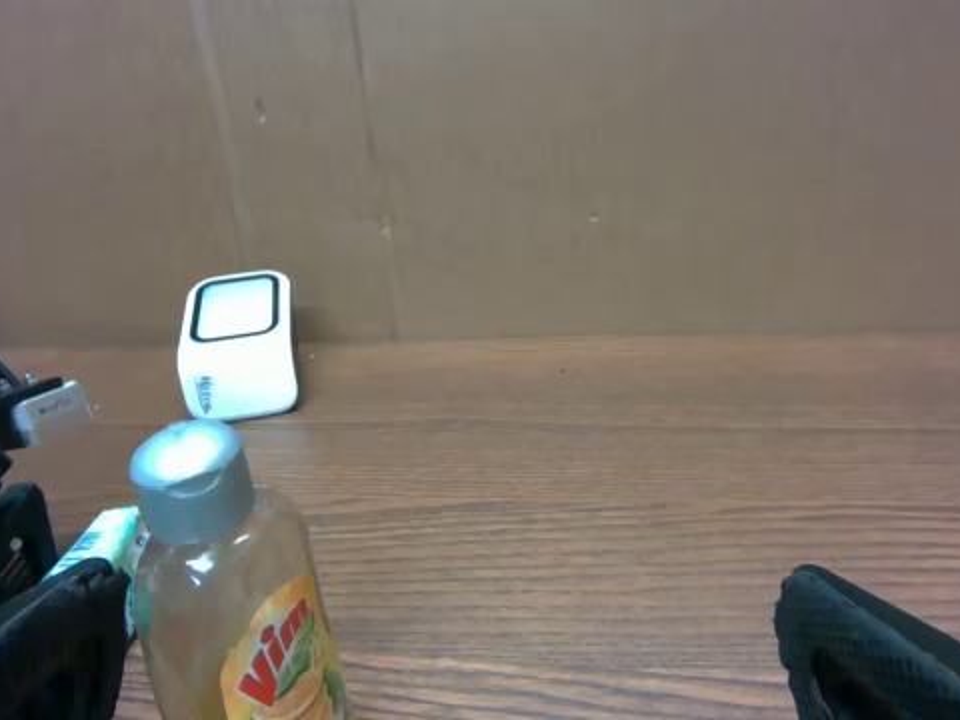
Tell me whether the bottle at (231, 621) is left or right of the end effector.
left

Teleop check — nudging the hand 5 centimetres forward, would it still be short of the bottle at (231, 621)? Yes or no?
Yes.

